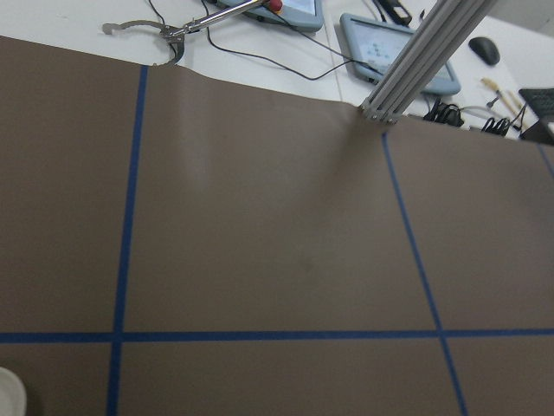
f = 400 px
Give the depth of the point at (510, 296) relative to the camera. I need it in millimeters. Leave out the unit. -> 609
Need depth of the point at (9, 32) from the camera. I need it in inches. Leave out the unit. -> 26.5
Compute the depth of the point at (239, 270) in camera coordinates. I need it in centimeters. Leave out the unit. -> 48.6
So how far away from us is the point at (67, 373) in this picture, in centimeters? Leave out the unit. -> 37.8
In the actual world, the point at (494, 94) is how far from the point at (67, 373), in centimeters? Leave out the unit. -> 117.9
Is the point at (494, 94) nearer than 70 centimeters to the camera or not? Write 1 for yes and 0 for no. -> 0
